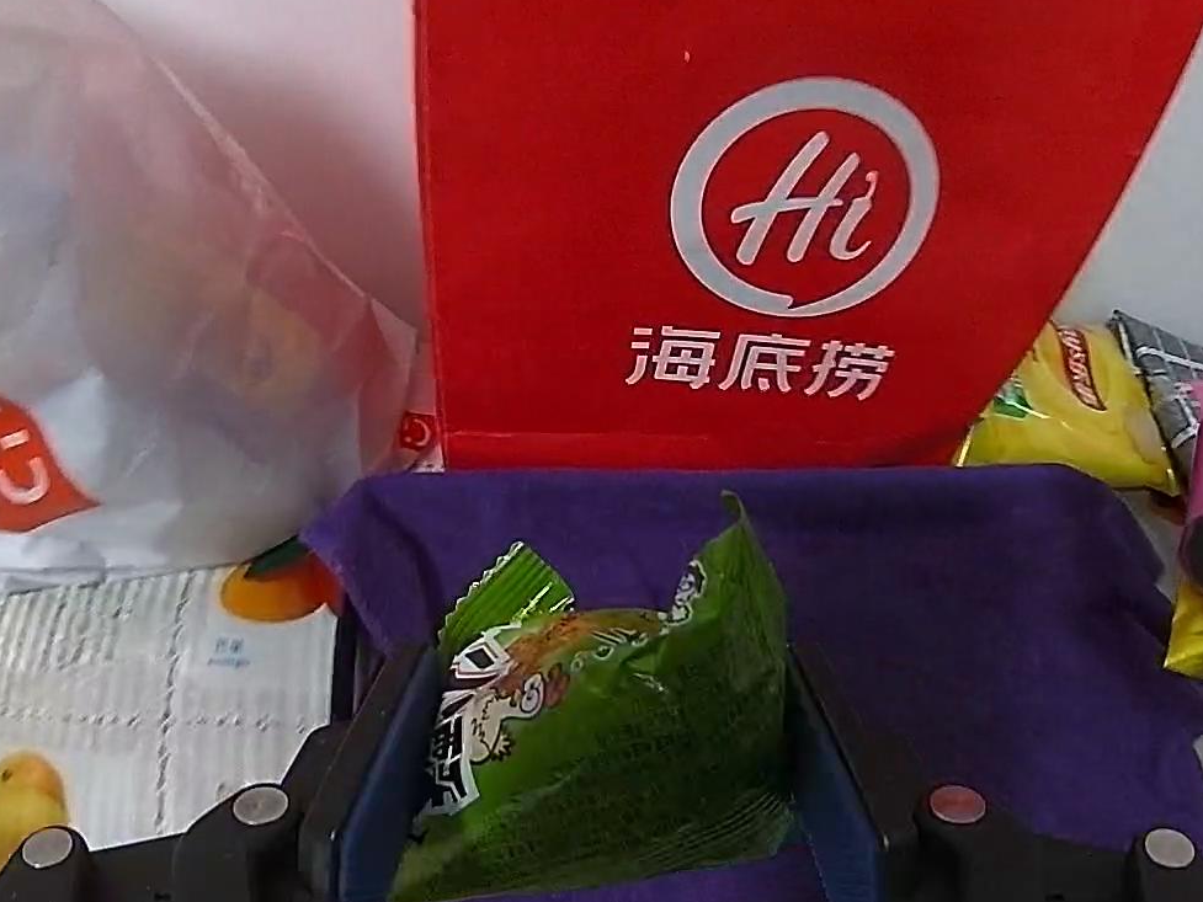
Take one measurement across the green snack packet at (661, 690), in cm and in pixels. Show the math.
Actual span ≈ 4.9 cm
Edge pixels: (438, 716), (787, 677)
Apparent span = √((787 - 438)² + (716 - 677)²) = 351 px
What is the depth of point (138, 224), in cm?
16.8
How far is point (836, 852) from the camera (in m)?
0.078
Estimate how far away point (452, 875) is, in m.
0.091
